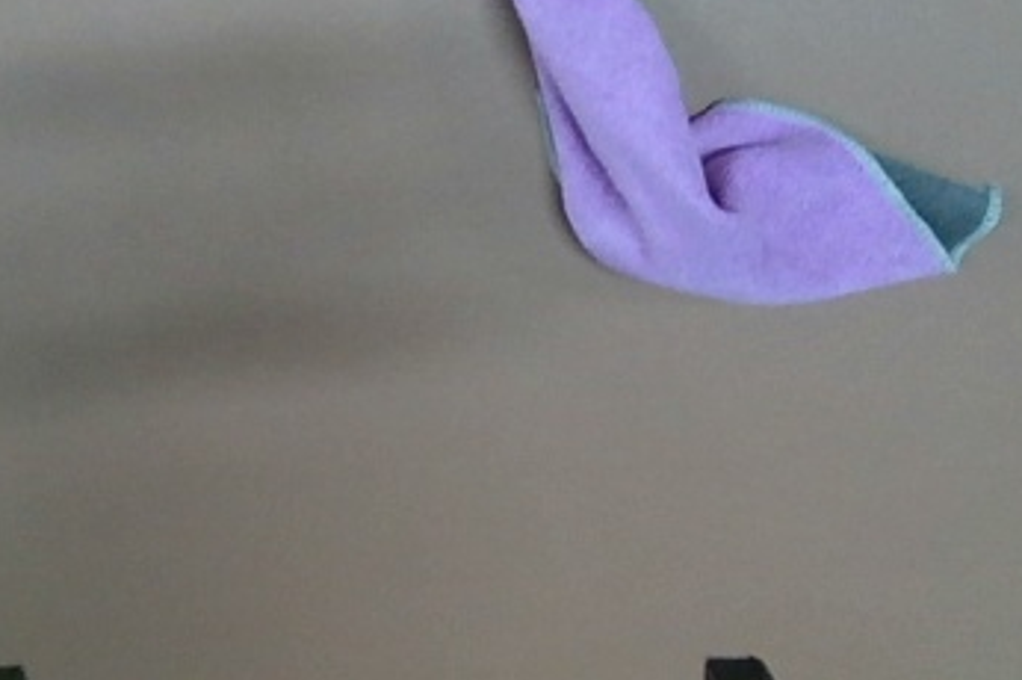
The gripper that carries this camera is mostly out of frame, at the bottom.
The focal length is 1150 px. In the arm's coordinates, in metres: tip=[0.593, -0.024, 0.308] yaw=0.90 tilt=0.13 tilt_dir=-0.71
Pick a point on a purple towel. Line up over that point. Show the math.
Purple towel: pixel (742, 199)
Going straight down, the gripper lands at: (419, 221)
Error right in the image ≈ 0.125 m
Error up in the image ≈ 0.011 m
Image right, in the arm's axes = (cos(yaw), sin(yaw)) = (cos(0.90), sin(0.90)) = (0.622, 0.783)
Image up, in the arm's axes = (-sin(yaw), cos(yaw)) = (-0.783, 0.622)
Move = error right · image right + error up · image up = 0.125 · (0.622, 0.783) + 0.011 · (-0.783, 0.622) = (0.069, 0.105) m
Target = tip + move = (0.593, -0.024) + (0.069, 0.105) = (0.662, 0.081) m
Distance to move = √(0.069² + 0.105²) = 0.126 m
Lined up before moving (within 0.02 m)? 0.126 ≥ 0.02, so no
